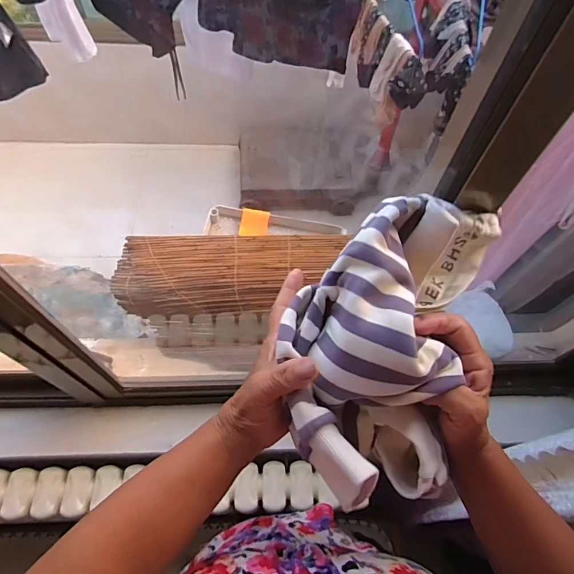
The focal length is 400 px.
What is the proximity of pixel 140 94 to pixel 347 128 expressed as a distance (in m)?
1.201

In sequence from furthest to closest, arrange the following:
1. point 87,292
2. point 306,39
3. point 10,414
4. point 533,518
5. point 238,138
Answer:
point 238,138
point 87,292
point 10,414
point 306,39
point 533,518

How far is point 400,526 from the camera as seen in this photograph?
118.8 cm

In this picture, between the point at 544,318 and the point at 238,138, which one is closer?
the point at 544,318

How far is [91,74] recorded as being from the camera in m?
2.167

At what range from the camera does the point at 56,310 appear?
158.7cm

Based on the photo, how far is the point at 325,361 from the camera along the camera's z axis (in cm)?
30.6

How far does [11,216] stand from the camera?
2272 millimetres

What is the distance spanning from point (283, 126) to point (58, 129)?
49.55 inches

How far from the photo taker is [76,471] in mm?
870

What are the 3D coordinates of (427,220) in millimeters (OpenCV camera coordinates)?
(114, -54, 325)

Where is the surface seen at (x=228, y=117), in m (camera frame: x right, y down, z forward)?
(-0.353, -1.022, 2.415)

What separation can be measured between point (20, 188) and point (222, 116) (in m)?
1.215

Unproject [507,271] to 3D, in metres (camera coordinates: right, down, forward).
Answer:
(0.636, -0.045, 1.155)

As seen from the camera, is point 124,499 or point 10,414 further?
point 10,414

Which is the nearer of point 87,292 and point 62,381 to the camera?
point 62,381

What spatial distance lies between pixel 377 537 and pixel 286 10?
128.0 centimetres

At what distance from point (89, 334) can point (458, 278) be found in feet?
5.064

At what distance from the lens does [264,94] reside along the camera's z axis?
2.327 metres

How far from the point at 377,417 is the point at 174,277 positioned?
62.3 cm

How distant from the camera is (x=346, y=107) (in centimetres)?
201.9

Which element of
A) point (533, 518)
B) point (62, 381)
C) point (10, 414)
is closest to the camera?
point (533, 518)

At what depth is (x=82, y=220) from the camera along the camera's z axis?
2.472 metres
